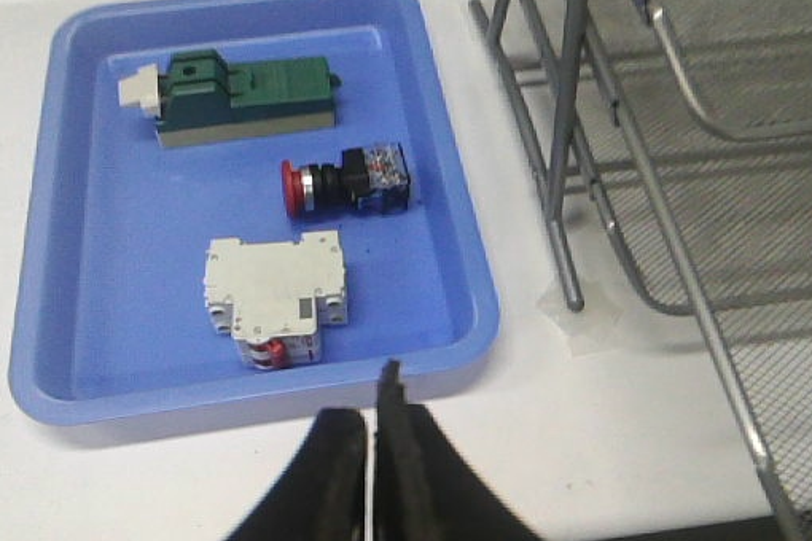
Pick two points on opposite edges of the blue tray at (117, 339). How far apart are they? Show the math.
Actual size ≈ 25.8 cm
Edges: (28, 230), (463, 185)
Apparent size = √((463 - 28)² + (230 - 185)²) = 437 px
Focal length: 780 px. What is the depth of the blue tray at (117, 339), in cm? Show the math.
Depth = focal length · actual size / apparent size = 780 · 25.8 / 437 = 46.1 cm
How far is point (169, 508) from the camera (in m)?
0.40
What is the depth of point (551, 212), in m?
0.46
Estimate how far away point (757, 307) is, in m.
0.45
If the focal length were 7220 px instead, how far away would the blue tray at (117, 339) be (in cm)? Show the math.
Depth = focal length · actual size / apparent size = 7220 · 25.8 / 437 = 426.3 cm
